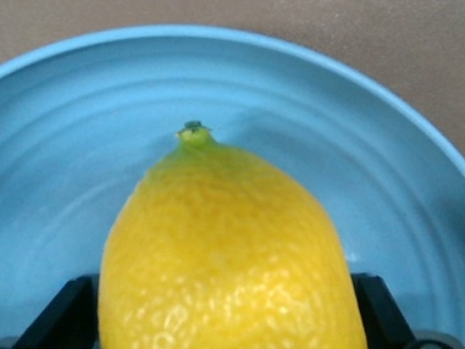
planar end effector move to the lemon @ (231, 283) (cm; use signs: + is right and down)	[0.5, -3.5]
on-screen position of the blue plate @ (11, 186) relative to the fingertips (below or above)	above
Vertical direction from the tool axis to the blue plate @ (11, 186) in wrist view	up
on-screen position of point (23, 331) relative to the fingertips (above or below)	below
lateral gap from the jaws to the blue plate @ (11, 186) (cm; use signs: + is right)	-5.9
